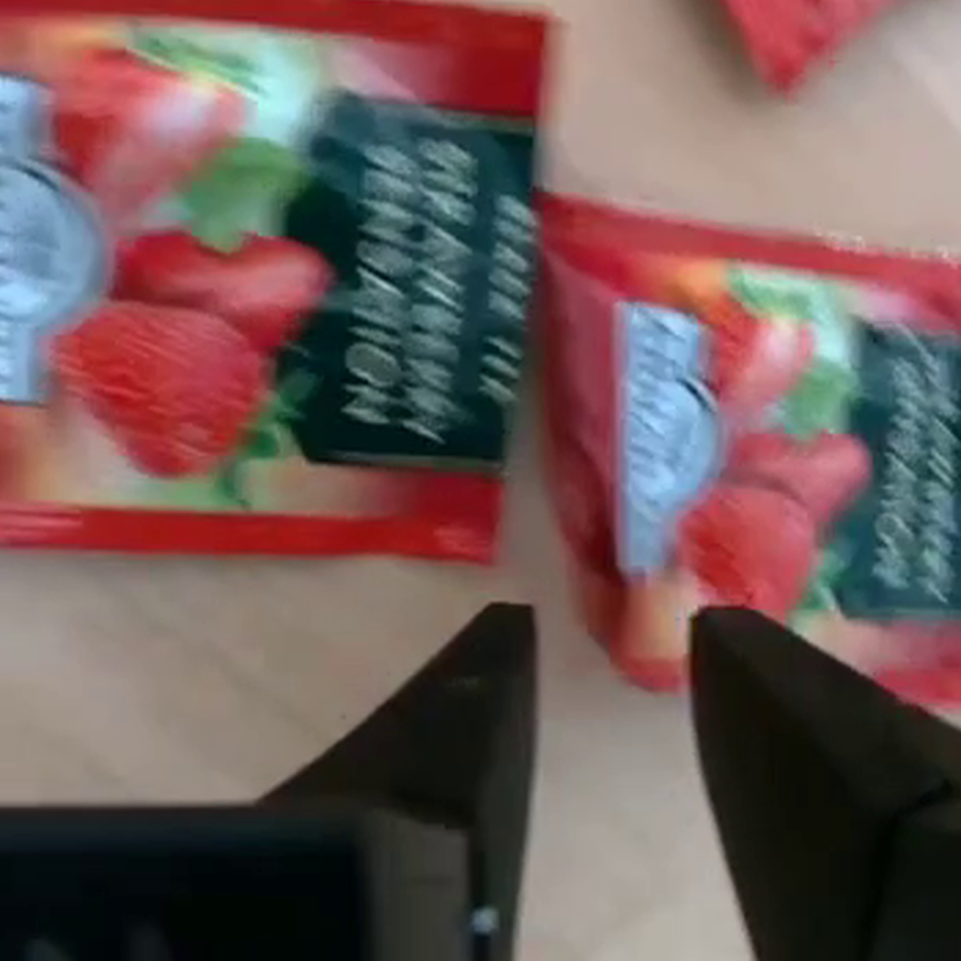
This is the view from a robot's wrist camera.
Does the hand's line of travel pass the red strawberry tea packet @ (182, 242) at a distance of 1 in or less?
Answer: No
